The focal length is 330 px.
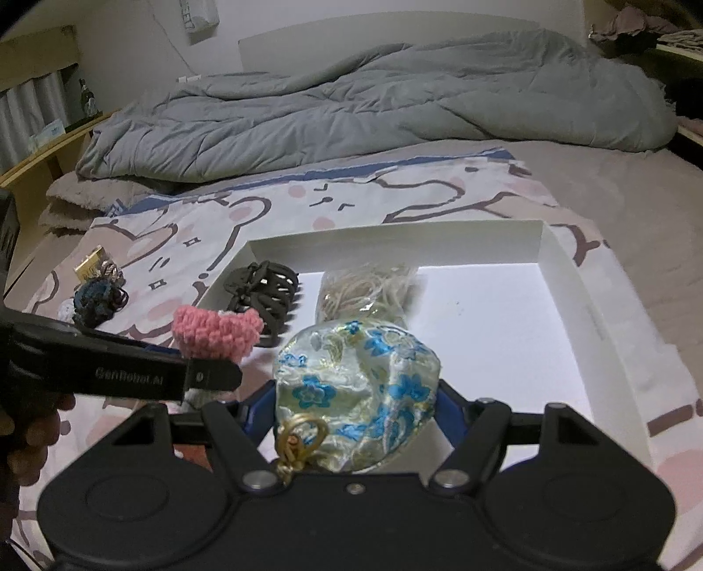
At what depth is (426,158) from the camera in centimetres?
57.2

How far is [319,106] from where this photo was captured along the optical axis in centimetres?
71.9

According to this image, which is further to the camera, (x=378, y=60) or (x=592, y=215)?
(x=378, y=60)

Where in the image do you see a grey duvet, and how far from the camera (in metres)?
(374, 114), 0.663 metres

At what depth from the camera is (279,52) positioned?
920 millimetres

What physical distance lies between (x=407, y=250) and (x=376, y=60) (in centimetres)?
88.5

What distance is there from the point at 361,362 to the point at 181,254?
42.5cm

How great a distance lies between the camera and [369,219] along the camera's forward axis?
428 mm

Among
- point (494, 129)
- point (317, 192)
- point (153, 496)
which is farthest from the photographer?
point (494, 129)

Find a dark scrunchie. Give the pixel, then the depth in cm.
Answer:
[99,299], 33.5 cm

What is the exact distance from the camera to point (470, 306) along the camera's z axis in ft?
0.890

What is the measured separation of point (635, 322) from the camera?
0.206 metres

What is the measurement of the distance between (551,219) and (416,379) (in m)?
0.329

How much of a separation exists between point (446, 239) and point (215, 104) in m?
0.905

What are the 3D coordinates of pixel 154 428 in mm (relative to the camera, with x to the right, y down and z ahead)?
(-53, 32, 69)

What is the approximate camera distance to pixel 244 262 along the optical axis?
332 millimetres

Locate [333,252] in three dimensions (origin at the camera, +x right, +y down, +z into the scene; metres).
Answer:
(-0.026, -0.055, 0.332)

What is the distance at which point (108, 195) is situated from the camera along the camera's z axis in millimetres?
645

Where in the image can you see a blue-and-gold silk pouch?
[356,387]

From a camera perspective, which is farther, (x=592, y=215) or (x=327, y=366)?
(x=592, y=215)
